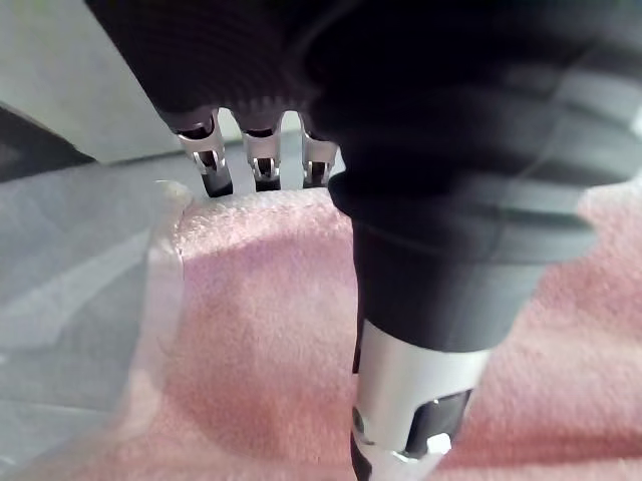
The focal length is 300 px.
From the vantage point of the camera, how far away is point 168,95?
7.7cm

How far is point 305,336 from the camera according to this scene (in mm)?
144

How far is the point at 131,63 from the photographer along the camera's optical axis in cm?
6.9

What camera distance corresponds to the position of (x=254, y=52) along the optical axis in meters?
0.061

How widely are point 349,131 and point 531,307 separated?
13.1 cm

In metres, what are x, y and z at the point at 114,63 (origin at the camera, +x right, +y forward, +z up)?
(-0.072, 0.102, 0.063)

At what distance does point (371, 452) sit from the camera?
2.82 inches

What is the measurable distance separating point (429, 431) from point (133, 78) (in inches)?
5.69

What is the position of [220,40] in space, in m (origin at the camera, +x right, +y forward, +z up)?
(-0.021, 0.059, 0.041)

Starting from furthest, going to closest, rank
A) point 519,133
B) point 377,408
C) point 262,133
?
1. point 262,133
2. point 377,408
3. point 519,133

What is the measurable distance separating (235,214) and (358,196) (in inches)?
4.83

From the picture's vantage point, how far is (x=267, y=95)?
0.073m

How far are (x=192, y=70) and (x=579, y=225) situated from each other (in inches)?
3.34

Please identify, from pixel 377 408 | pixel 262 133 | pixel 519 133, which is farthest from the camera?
pixel 262 133

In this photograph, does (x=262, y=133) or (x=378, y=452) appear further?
(x=262, y=133)

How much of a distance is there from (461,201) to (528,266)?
0.017 metres

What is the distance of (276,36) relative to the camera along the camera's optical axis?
0.055 m

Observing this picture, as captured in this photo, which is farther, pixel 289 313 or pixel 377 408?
pixel 289 313

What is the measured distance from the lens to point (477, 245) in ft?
0.165

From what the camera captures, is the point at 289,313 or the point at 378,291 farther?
the point at 289,313

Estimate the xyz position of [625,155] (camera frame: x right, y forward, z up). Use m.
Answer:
(0.049, 0.050, 0.016)

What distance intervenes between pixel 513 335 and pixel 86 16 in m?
0.189

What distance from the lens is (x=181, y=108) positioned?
8.3 cm
